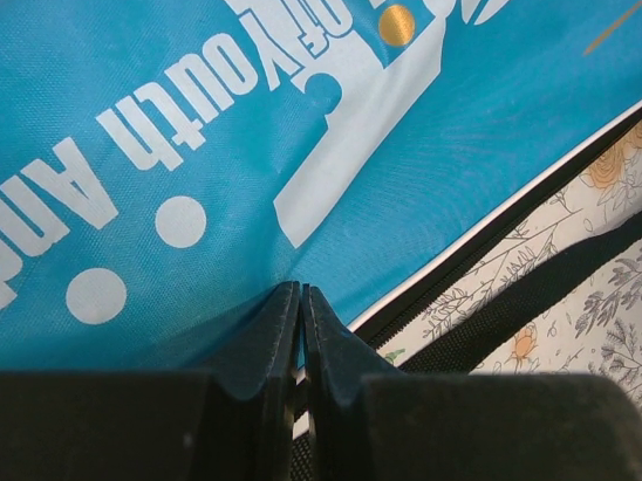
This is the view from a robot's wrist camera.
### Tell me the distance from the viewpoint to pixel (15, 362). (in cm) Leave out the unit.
10.5

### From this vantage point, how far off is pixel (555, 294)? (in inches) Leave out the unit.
9.6

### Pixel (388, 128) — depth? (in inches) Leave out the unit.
6.0

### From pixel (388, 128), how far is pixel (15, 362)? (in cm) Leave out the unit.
12.4

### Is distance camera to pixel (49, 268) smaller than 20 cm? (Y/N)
Y.

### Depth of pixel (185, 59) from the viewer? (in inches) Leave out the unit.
4.4

